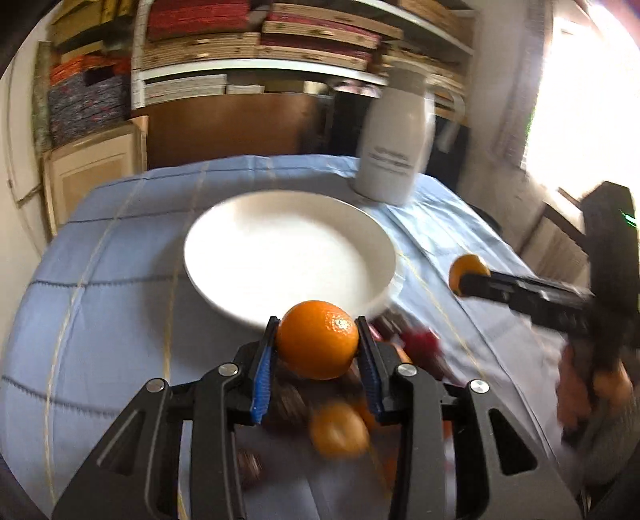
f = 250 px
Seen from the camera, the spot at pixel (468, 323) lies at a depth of 265 mm.
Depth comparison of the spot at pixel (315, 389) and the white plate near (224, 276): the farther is the white plate near (224, 276).
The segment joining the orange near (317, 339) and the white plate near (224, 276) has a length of 200 mm.
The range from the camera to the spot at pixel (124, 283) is 238 mm.
